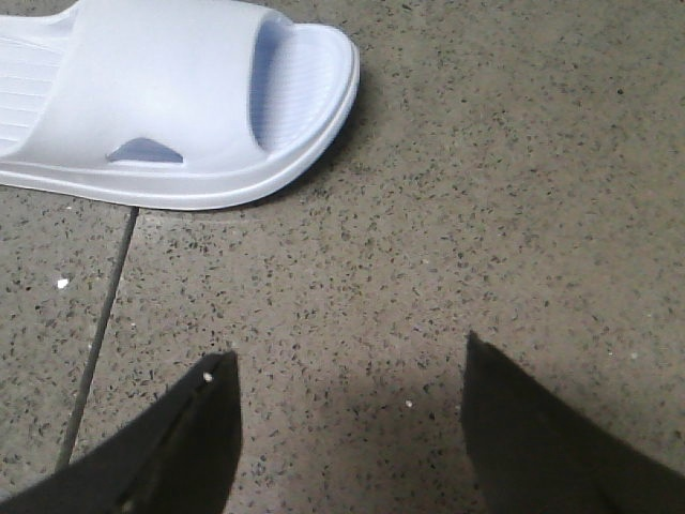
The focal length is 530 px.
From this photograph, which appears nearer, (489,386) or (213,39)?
(489,386)

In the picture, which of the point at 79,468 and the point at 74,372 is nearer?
the point at 79,468

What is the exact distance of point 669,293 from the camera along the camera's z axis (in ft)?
0.750

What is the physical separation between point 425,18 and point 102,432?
263 millimetres

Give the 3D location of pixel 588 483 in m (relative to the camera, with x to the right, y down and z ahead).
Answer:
(0.030, 0.029, 0.065)

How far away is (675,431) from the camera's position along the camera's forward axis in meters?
0.204

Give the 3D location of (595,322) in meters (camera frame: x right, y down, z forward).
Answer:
(0.108, 0.033, 0.223)

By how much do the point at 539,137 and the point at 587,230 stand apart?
54 mm

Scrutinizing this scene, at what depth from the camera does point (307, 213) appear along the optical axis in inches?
9.74

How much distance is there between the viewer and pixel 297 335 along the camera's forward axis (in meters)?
0.222

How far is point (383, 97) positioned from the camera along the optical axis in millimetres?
277

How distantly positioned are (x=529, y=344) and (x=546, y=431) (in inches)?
5.90

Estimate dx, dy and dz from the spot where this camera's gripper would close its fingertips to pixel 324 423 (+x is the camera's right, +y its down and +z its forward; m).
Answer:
(-0.009, 0.038, 0.090)

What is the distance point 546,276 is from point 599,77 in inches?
4.85

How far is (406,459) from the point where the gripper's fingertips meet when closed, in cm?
10.0

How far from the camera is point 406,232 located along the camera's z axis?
0.242m

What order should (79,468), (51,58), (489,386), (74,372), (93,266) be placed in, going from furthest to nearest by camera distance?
(51,58) > (93,266) > (74,372) > (489,386) > (79,468)

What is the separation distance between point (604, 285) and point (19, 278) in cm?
25.5

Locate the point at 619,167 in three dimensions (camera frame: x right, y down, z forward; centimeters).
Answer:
(13.5, -3.7, 25.7)

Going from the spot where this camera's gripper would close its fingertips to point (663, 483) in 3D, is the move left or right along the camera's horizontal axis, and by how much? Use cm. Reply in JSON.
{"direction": "right", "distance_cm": 3.6}

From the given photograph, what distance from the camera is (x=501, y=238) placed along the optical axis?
9.48 inches

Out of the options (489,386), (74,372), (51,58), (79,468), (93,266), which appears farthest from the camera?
(51,58)

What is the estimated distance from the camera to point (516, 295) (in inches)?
9.00

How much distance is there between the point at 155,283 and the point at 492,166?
0.167m

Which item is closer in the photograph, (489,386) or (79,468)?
(79,468)

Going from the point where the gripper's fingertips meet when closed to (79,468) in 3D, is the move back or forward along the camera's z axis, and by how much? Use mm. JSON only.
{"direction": "back", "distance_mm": 44}

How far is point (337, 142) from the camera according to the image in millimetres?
265
